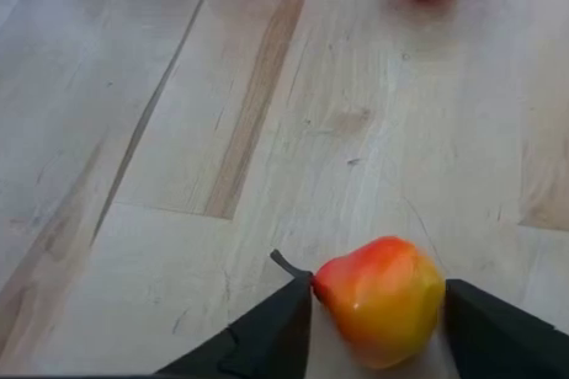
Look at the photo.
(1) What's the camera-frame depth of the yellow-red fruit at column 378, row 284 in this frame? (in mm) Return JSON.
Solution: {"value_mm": 88}
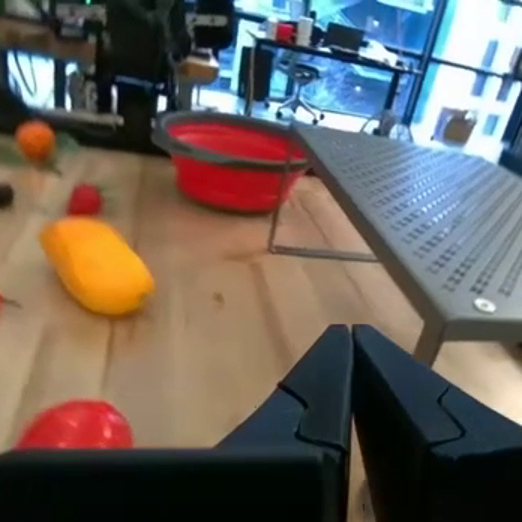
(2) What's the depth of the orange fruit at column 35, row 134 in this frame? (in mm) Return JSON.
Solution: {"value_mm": 578}
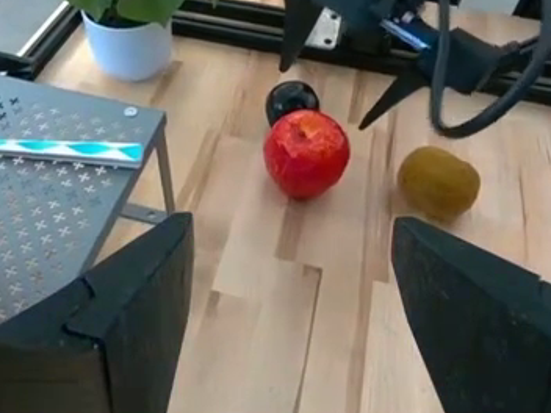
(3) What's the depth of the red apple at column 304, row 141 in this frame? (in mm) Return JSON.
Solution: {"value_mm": 449}
